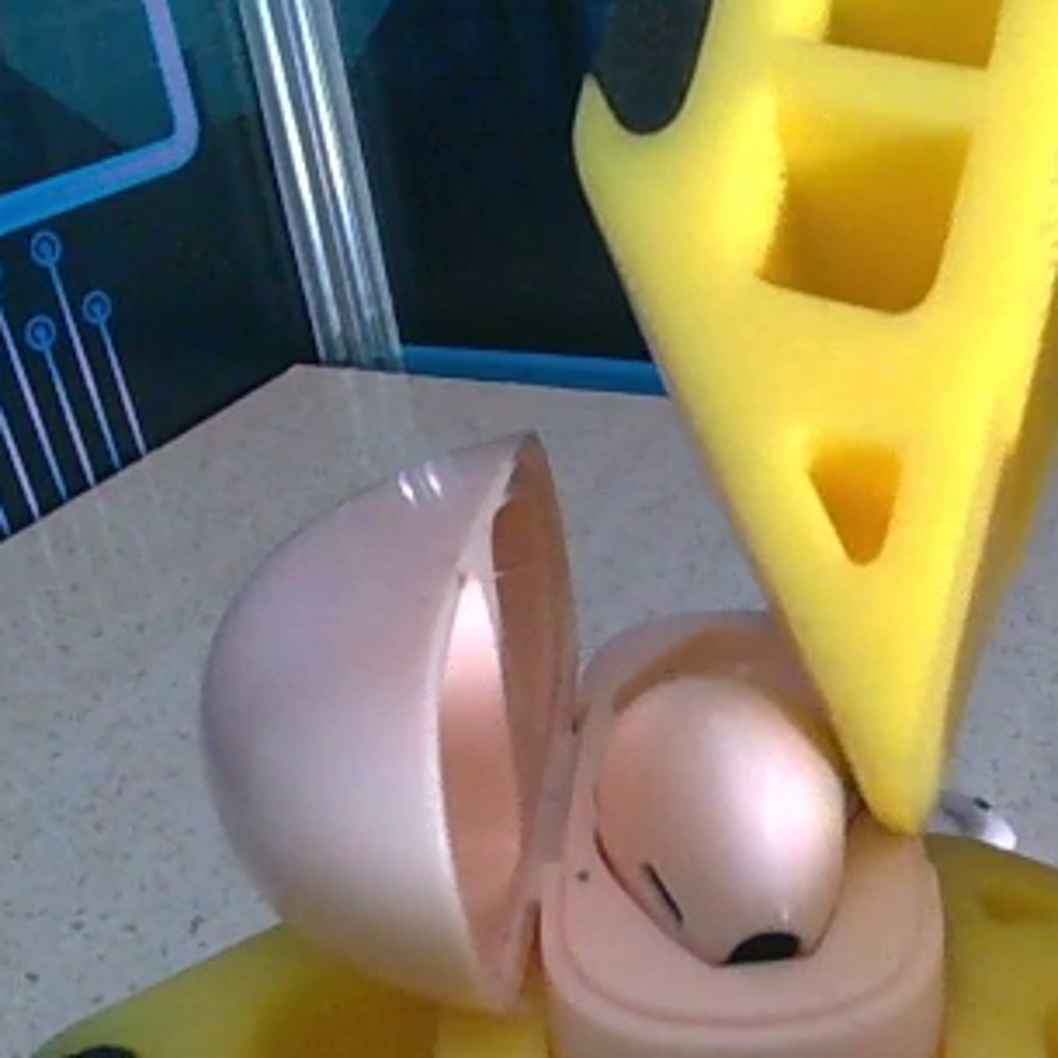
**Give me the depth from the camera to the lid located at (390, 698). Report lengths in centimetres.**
Around 5.9 cm.

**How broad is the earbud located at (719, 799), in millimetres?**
Probably around 12 mm.

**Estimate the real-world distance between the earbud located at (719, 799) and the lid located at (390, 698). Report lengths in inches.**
I get 0.6 in.

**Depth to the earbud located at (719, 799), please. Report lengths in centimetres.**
It's 6.3 cm away.

